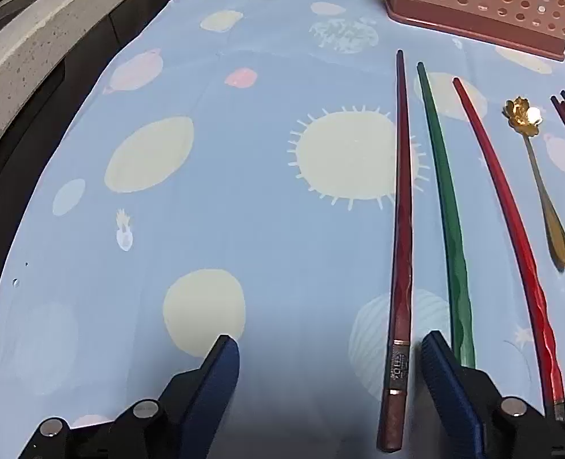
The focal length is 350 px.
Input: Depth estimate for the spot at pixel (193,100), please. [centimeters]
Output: Looks like 19.6 cm.
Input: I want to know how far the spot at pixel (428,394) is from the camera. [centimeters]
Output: Looks like 10.8 cm.
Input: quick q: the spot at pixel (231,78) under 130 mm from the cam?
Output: no
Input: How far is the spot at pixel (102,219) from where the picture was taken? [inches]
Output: Maybe 6.2 in.
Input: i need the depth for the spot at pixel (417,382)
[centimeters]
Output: Maybe 11.0 cm.
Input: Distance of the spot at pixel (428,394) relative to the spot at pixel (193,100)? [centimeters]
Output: Looks like 19.3 cm.
